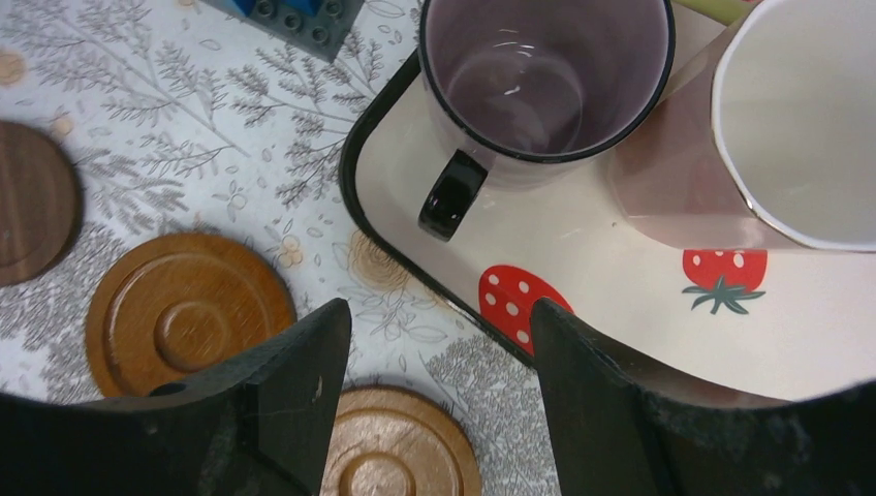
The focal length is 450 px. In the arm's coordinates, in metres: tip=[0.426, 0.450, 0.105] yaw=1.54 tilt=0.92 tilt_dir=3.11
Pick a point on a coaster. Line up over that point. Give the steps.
Coaster: pixel (190, 302)
Where the gripper would land: (442, 296)
Gap right in the picture ~ -0.134 m
Gap up in the picture ~ -0.003 m
Picture right, in the arm's axes = (cos(yaw), sin(yaw)) = (cos(1.54), sin(1.54)) = (0.031, 1.000)
Picture up, in the arm's axes = (-sin(yaw), cos(yaw)) = (-1.000, 0.031)
Move = gap right * picture right + gap up * picture up = -0.134 * (0.031, 1.000) + (-0.003) * (-1.000, 0.031) = (-0.001, -0.134) m
Target = tip + move = (0.426, 0.450) + (-0.001, -0.134) = (0.425, 0.316) m
Distance to move = sqrt((-0.001)**2 + (-0.134)**2) = 0.134 m
Lined up to begin with (within 0.02 m)? 0.134 >= 0.02, so no
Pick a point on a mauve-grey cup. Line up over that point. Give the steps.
Mauve-grey cup: pixel (545, 69)
Where the gripper would land: (442, 296)
Gap right in the picture ~ 0.055 m
Gap up in the picture ~ 0.119 m
Picture right, in the arm's axes = (cos(yaw), sin(yaw)) = (cos(1.54), sin(1.54)) = (0.031, 1.000)
Picture up, in the arm's axes = (-sin(yaw), cos(yaw)) = (-1.000, 0.031)
Move = gap right * picture right + gap up * picture up = 0.055 * (0.031, 1.000) + 0.119 * (-1.000, 0.031) = (-0.117, 0.059) m
Target = tip + move = (0.426, 0.450) + (-0.117, 0.059) = (0.309, 0.509) m
Distance to move = sqrt((-0.117)**2 + 0.059**2) = 0.131 m
Lined up to begin with (within 0.02 m)? 0.131 >= 0.02, so no
